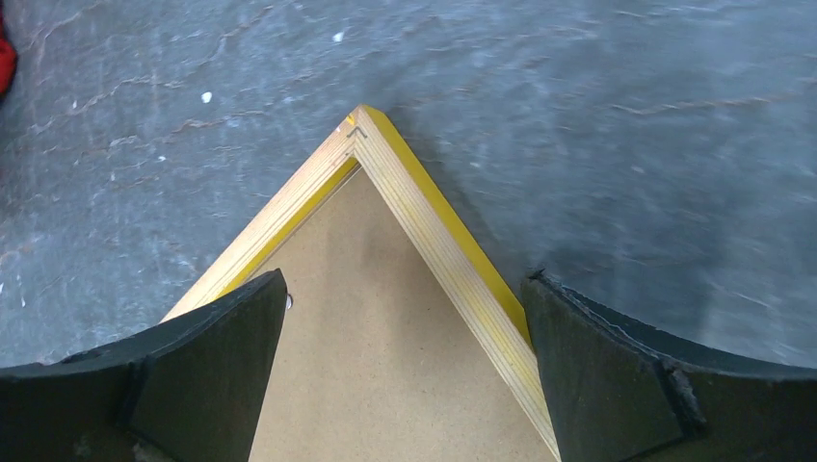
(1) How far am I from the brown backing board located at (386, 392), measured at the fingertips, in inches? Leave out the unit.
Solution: 2.6
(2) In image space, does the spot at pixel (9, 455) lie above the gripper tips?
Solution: no
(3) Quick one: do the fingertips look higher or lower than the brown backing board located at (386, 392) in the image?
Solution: higher
